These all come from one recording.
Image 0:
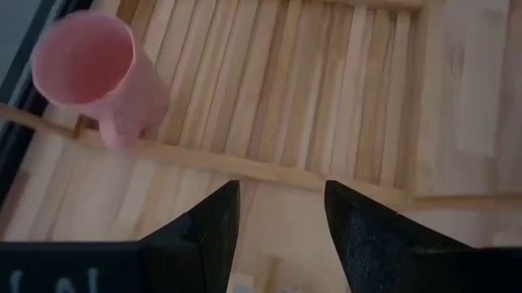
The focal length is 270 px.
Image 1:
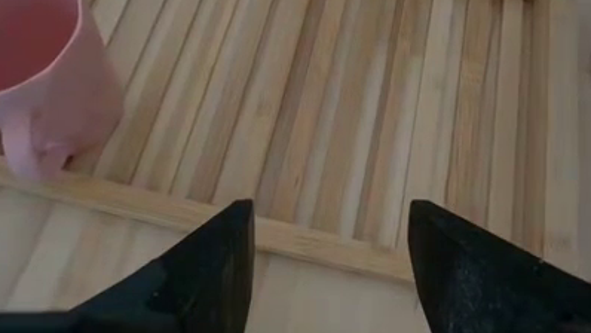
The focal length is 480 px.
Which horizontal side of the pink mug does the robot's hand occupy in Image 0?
right
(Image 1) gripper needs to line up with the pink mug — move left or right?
left
